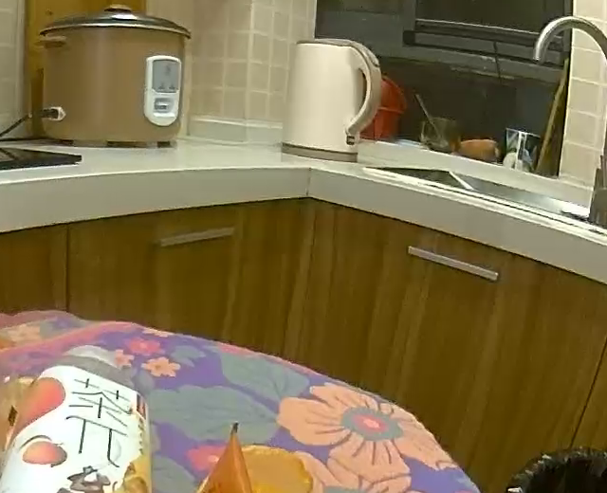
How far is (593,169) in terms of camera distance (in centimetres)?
117.1

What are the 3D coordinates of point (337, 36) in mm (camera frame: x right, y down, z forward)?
(115, -593, 1580)

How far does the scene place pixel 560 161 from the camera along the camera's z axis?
1224 millimetres

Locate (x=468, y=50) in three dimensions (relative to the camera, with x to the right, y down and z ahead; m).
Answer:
(0.423, -0.492, 1.365)

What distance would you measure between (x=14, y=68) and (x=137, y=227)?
2.079 ft

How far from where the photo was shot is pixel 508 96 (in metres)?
1.31

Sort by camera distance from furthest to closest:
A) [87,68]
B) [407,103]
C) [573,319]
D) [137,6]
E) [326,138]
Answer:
1. [407,103]
2. [137,6]
3. [326,138]
4. [87,68]
5. [573,319]

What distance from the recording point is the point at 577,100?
1174 millimetres

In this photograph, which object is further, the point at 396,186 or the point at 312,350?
the point at 312,350

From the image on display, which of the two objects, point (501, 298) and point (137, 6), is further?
point (137, 6)

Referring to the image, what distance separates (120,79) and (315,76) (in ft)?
1.22

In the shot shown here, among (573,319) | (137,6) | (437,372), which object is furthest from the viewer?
(137,6)

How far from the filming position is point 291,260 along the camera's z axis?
3.170ft

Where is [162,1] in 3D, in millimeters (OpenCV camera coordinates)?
(-319, -628, 1352)

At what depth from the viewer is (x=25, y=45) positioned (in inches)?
42.82

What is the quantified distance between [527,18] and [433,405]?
3.137ft

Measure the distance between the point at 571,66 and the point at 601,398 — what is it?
797 mm

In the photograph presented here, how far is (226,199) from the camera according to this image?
0.84m

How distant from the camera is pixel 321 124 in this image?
1120 mm

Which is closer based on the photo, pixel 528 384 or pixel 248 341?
pixel 528 384

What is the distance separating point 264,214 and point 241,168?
10.1 centimetres

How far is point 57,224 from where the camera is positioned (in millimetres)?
626

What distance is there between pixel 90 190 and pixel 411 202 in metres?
0.43
